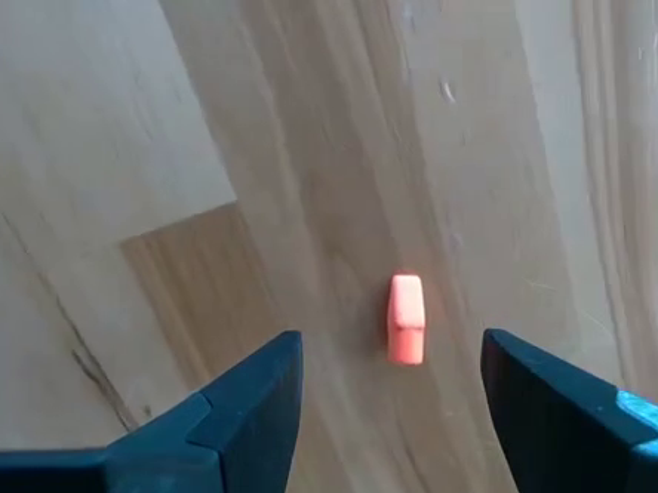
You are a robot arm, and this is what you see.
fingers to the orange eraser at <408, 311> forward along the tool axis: 3 centimeters
